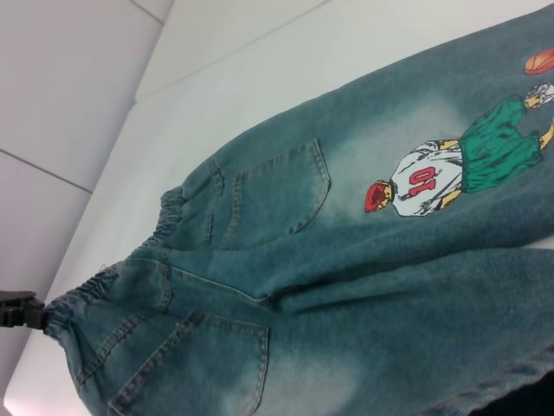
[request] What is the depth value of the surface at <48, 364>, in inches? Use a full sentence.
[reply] From the viewpoint of this photo, the surface at <48, 364> is 31.8 inches away.
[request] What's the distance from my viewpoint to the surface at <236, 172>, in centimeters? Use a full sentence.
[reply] The estimated depth of the surface at <236, 172> from the camera is 58.2 centimeters.
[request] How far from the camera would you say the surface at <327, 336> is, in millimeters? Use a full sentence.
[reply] The distance from the camera to the surface at <327, 336> is 366 millimeters.
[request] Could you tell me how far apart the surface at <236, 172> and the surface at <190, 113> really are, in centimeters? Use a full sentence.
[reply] distance from the surface at <236, 172> to the surface at <190, 113> is roughly 24.7 centimeters
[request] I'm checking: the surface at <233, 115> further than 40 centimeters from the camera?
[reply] Yes.
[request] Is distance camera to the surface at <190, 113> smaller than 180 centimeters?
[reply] Yes.
